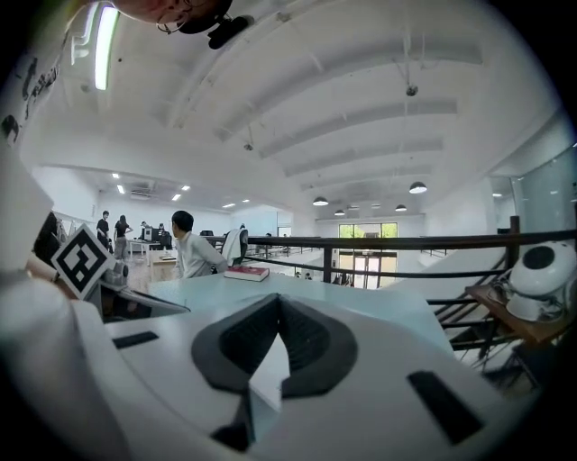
Q: Report the depth value at the white shirt @ 191,253. (Unit: meters) No need to be exact. Format: JSON
A: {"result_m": 1.0}
Q: Can you tell how far the black railing @ 405,240 is from the camera? (Unit: meters) No need to be exact. Format: JSON
A: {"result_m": 0.7}
Q: Let me know the depth of point 269,192. (Unit: meters) No need to be exact. Format: JSON
A: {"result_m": 4.9}
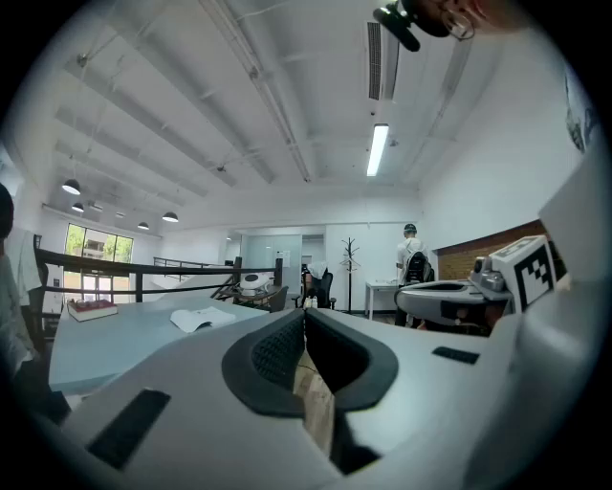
Q: Report the depth value at the open book @ 205,317. (Unit: meters) No need to be exact. Format: JSON
A: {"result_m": 0.7}
Q: Can you tell how far point 245,216 is from the camera? (Unit: meters) No need to be exact. Format: JSON
A: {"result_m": 4.3}
Q: Let me know the depth of point 184,152. (Unit: meters) No need to be exact. Format: JSON
A: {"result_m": 2.6}
